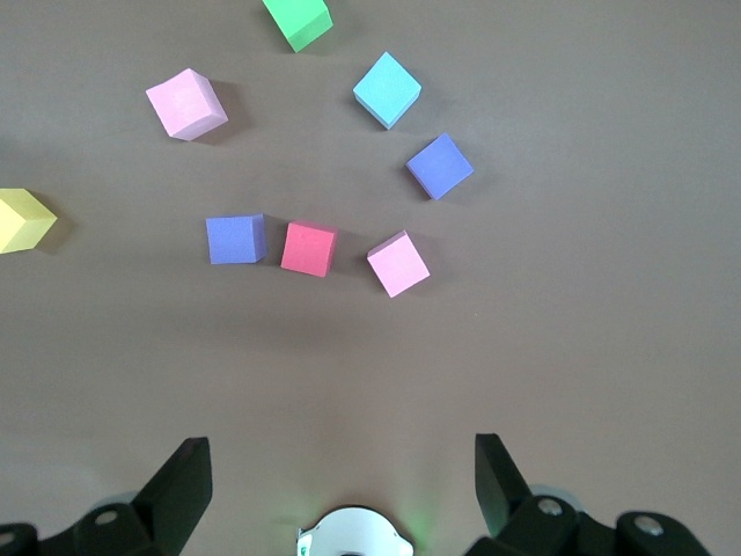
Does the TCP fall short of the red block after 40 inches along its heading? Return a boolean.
False

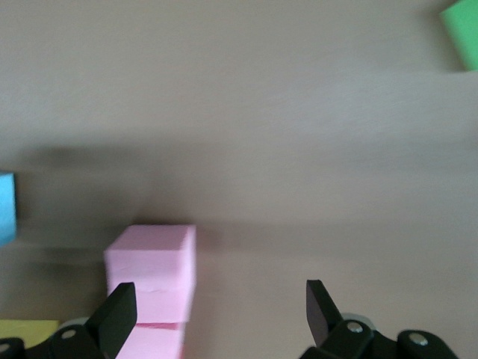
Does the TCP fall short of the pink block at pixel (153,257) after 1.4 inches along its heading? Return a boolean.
True

